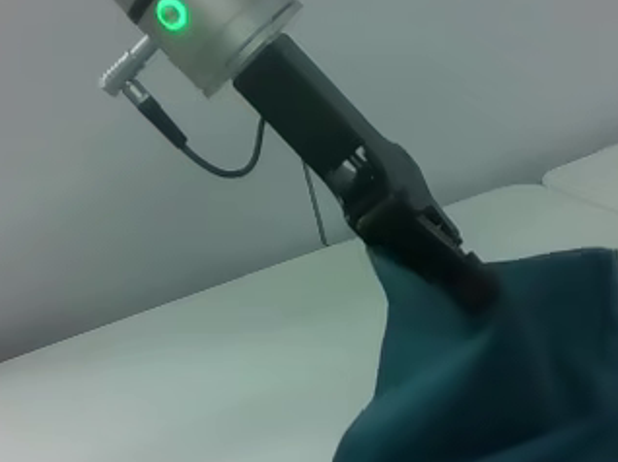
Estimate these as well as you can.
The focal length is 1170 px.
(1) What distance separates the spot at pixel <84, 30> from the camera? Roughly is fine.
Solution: That's 84 centimetres.
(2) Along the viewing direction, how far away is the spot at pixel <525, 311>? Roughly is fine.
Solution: About 57 centimetres from the camera.
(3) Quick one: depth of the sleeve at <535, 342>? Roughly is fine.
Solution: The sleeve at <535, 342> sits about 57 centimetres away.
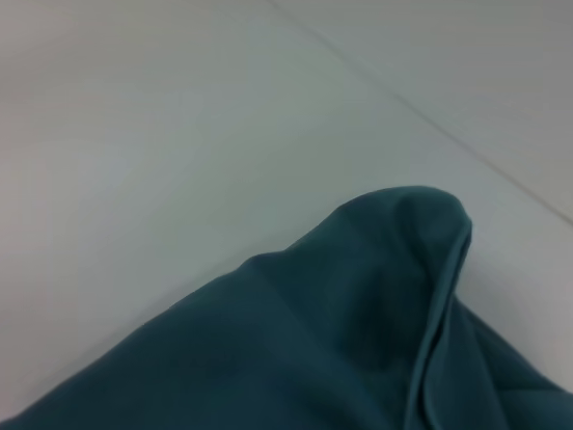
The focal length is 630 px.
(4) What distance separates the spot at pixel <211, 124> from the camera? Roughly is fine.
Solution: That's 41 centimetres.
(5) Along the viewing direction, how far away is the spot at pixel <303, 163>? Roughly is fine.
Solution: About 39 centimetres from the camera.
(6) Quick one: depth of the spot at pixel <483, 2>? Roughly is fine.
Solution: The spot at pixel <483, 2> sits about 57 centimetres away.
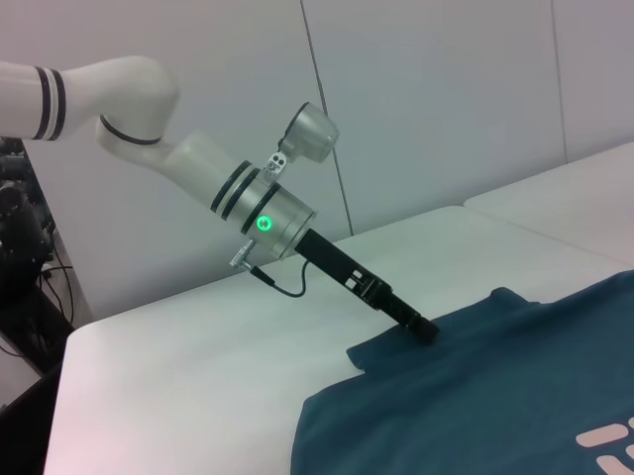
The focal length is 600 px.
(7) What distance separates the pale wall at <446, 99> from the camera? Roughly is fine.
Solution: That's 93 centimetres.
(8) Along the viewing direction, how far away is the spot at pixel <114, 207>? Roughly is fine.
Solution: About 83 centimetres from the camera.
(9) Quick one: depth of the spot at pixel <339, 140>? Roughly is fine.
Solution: The spot at pixel <339, 140> sits about 90 centimetres away.
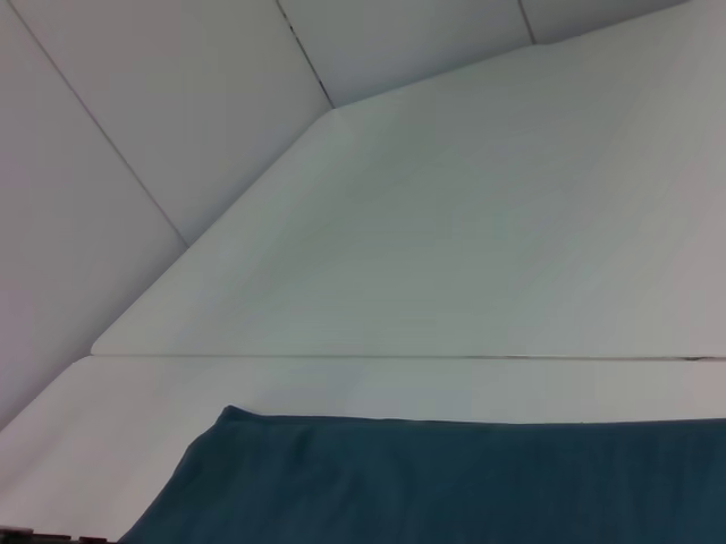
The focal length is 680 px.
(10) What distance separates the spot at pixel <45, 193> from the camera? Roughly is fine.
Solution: That's 85 centimetres.
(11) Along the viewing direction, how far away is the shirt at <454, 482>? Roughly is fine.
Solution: About 39 centimetres from the camera.
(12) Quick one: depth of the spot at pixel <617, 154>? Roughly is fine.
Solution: The spot at pixel <617, 154> sits about 60 centimetres away.
